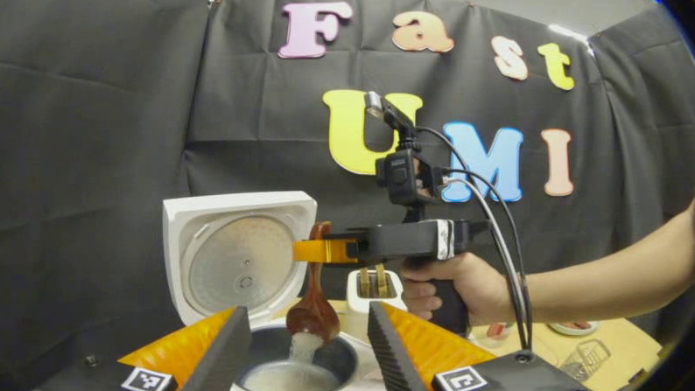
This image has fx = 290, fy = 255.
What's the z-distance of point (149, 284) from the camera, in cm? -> 67.7 centimetres
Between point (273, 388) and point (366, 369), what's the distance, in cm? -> 18.3 centimetres
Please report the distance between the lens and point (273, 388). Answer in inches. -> 15.0 inches
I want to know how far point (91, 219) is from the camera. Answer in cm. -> 49.3 centimetres
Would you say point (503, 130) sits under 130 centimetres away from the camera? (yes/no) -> yes
